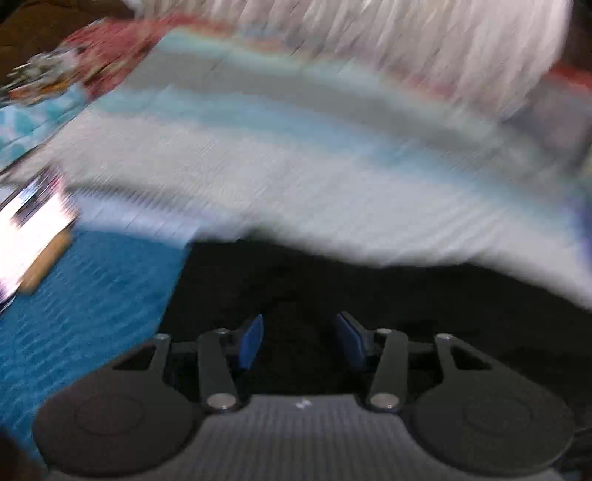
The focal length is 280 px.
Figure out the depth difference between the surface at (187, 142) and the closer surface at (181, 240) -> 6.0 inches.
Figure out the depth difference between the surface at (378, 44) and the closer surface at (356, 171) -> 22.2 inches.
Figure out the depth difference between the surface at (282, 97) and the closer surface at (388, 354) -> 18.3 inches.
